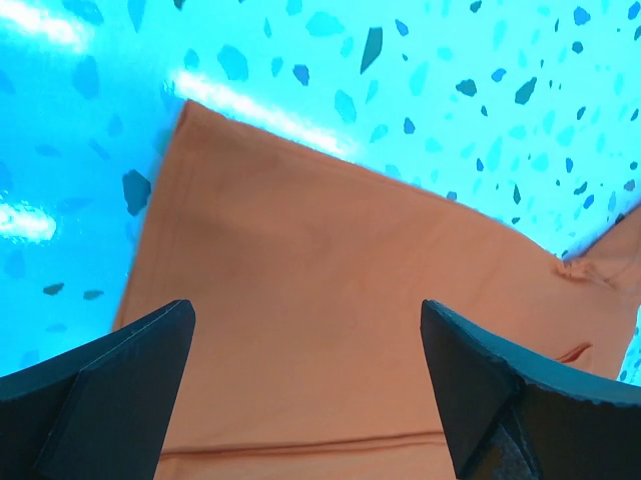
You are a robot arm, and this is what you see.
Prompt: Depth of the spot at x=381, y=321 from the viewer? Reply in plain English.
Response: The camera is separated from the spot at x=381, y=321 by 0.288 m.

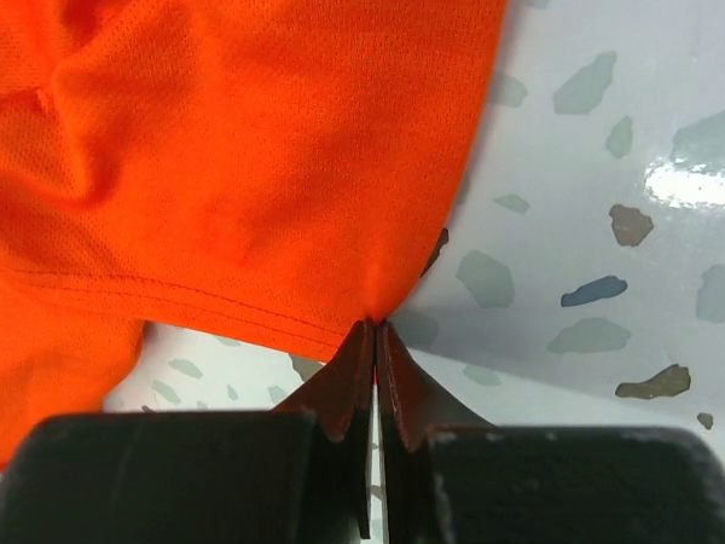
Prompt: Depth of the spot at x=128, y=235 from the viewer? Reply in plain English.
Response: The camera is separated from the spot at x=128, y=235 by 0.149 m.

